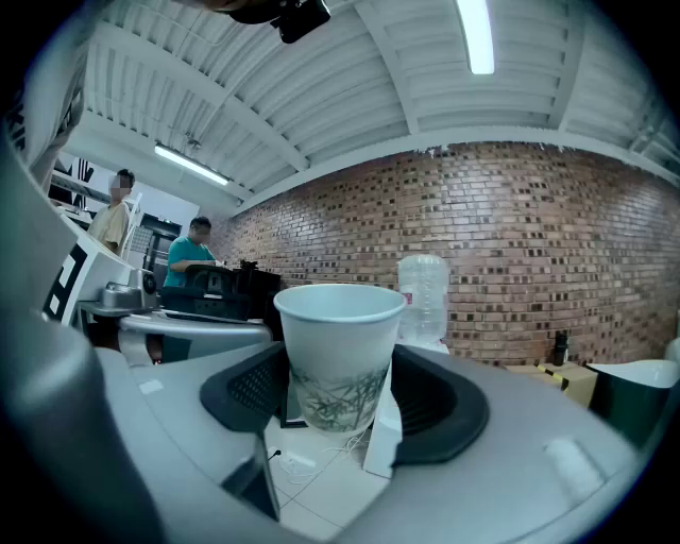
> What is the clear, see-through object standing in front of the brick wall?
It is a large plastic water bottle, the kind used on a water cooler.
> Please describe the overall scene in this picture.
This is a wide fisheye view of an indoor workspace with a brick wall and a white ribbed ceiling with strip lights. A paper cup with a plant design is between the dark pads of a gripper in the foreground. Two people are on the left near some equipment, and a large water bottle and a cardboard box are farther back.
> Please tell me the depth of the surface at [376, 389] as seen from the camera.
~72 millimeters
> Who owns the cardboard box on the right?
Can't tell from the photo.
